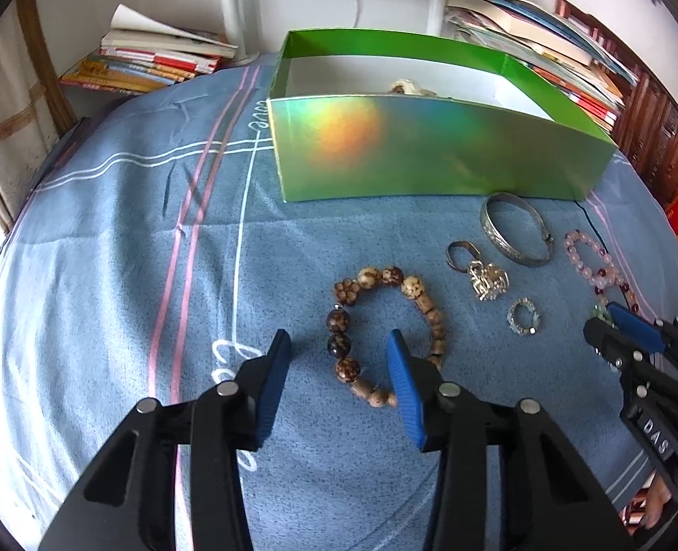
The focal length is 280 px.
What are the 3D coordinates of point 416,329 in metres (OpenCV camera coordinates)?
(0.039, 0.027, 0.133)

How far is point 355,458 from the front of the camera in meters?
0.103

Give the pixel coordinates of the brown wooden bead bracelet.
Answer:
(384, 334)

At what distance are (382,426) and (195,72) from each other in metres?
0.478

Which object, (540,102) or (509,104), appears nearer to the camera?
(540,102)

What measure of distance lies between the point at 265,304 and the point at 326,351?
39 mm

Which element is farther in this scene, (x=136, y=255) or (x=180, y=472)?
(x=136, y=255)

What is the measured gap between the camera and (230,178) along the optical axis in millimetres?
188

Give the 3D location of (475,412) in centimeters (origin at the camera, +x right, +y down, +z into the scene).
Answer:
(4.0, 4.0, 6.8)

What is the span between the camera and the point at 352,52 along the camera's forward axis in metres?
0.235

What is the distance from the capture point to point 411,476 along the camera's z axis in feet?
0.318

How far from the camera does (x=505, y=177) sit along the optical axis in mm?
163

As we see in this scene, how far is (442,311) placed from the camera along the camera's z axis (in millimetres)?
138

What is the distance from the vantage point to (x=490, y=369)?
0.121 metres

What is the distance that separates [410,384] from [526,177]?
0.172 m

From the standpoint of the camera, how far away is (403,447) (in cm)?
10.5

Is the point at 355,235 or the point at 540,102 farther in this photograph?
the point at 540,102
